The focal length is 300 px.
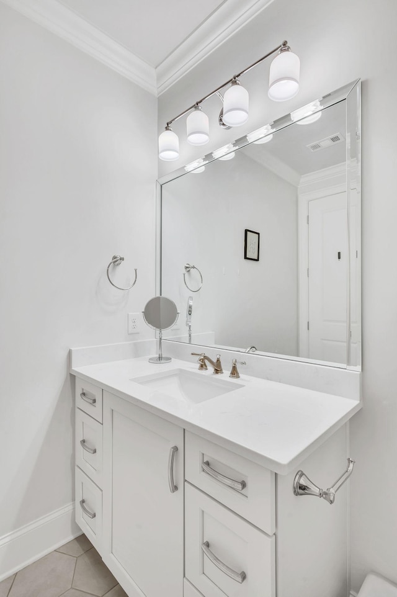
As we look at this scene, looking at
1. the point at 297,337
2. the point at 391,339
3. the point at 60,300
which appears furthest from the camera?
the point at 60,300

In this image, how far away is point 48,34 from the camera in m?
1.50

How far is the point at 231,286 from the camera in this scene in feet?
5.17

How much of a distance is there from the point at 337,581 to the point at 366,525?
21 centimetres

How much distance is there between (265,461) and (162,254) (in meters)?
1.49

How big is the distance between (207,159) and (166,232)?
0.52 meters

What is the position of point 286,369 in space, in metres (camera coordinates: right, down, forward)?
(0.38, 0.30, 1.28)

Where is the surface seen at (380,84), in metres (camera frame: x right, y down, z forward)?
(0.64, -0.75, 1.05)

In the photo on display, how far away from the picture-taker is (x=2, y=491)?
4.42ft

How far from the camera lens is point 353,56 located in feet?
3.64

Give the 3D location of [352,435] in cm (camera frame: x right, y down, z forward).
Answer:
(57, 51, 111)

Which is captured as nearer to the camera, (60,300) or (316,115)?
(316,115)

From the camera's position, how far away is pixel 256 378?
1.38 metres

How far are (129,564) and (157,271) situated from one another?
1.45 m

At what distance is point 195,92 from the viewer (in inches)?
68.6

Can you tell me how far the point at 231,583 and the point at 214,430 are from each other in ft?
1.25

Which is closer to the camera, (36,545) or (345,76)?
(345,76)

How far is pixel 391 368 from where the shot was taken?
104 cm

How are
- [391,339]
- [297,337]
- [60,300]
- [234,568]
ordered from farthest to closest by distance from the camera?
[60,300] > [297,337] > [391,339] > [234,568]

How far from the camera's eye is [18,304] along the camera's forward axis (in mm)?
1398

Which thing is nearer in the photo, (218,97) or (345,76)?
(345,76)

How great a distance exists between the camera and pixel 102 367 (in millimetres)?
1581

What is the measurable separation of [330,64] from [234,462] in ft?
4.78
